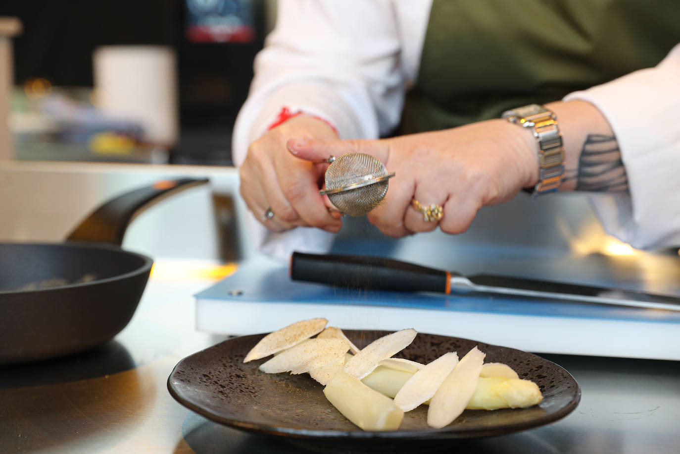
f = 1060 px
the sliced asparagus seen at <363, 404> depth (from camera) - 21.3 inches
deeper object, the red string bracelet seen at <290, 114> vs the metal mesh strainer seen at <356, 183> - the red string bracelet
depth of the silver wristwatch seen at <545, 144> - 30.0 inches
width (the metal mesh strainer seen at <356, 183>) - 1.8 inches
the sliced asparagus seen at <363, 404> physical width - 0.8 inches
